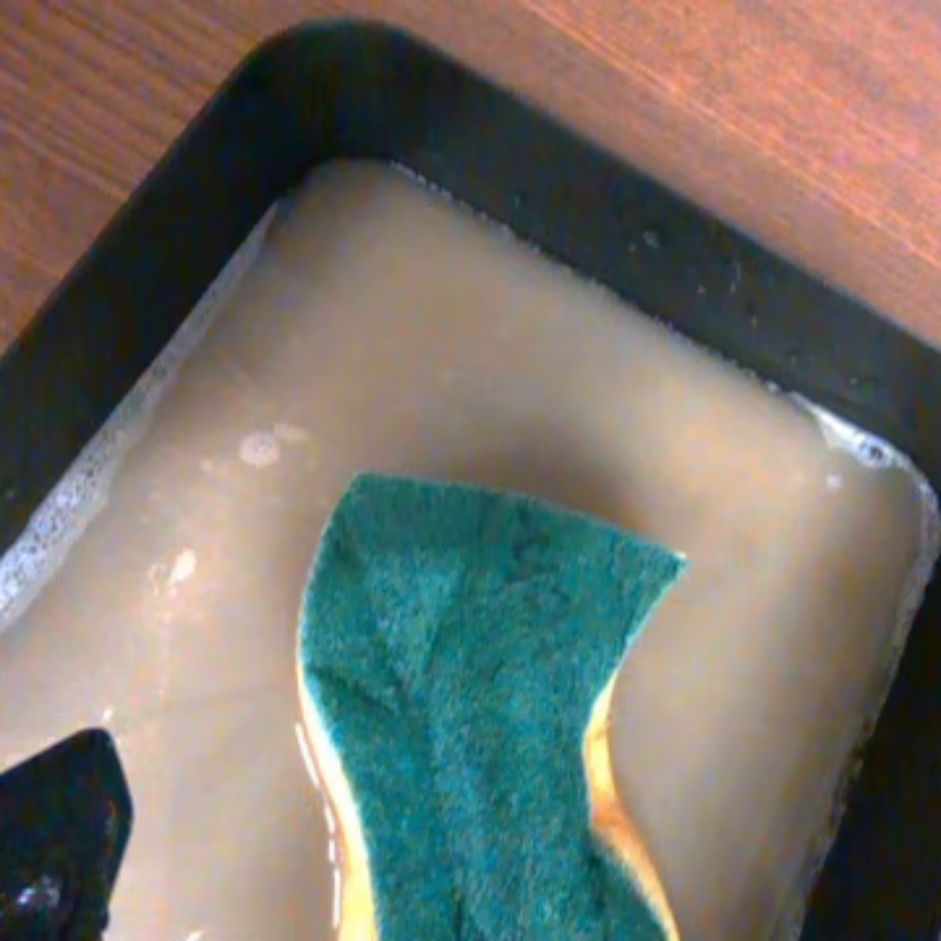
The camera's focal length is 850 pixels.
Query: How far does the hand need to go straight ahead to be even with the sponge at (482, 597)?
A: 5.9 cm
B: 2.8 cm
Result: A
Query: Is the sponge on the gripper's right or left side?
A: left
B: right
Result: A
